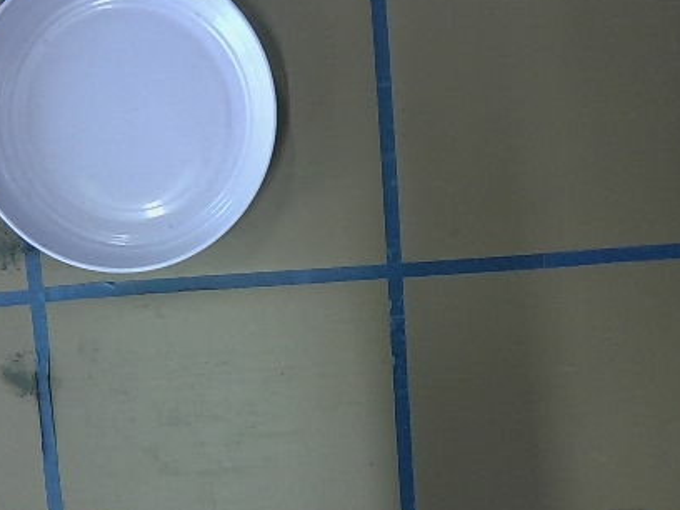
What depth would a depth sensor at the camera report for the spot at pixel (74,220) (inches)? Tell me briefly.
Answer: Somewhere near 19.6 in.
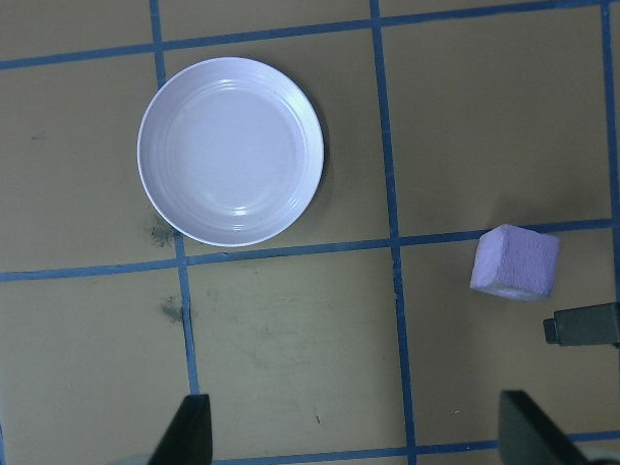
What depth would a depth sensor at the camera report for the spot at pixel (13,186) (inches)? Tell me briefly.
Answer: Somewhere near 21.2 in.
